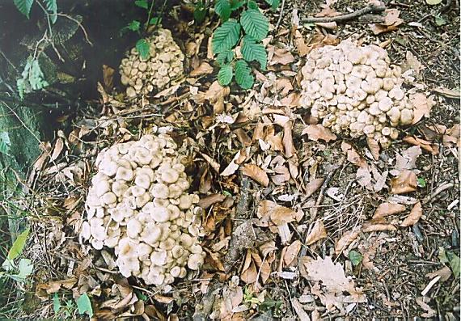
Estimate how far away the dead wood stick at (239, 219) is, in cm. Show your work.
Endpoints: (247, 176), (229, 270)
Real span ≈ 18.5 cm
Span in the image = sqrt((247 - 229)^2 + (270 - 176)^2) = 96 px
Focal length ≈ 540 px
Depth = focal length * real span / span in the image = 540 * 18.5 / 96 = 104.1 cm
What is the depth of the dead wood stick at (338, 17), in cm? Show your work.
Endpoints: (304, 22), (385, 6)
Real span ≈ 16.7 cm
Span in the image = sqrt((385 - 304)^2 + (22 - 6)^2) = 83 px
Depth = focal length * real span / span in the image = 540 * 16.7 / 83 = 108.7 cm
